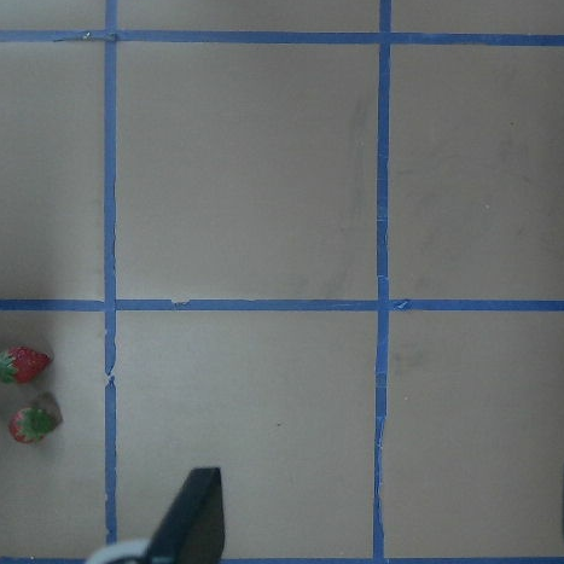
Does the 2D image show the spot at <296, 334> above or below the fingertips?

In the 2D image, the spot at <296, 334> is above the fingertips.

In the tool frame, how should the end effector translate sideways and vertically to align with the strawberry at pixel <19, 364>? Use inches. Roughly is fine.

You'd move 12 in to the left and 2 in down.

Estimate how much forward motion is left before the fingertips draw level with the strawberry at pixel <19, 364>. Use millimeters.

It's 308 mm.

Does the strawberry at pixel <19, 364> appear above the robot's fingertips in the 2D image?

Yes.

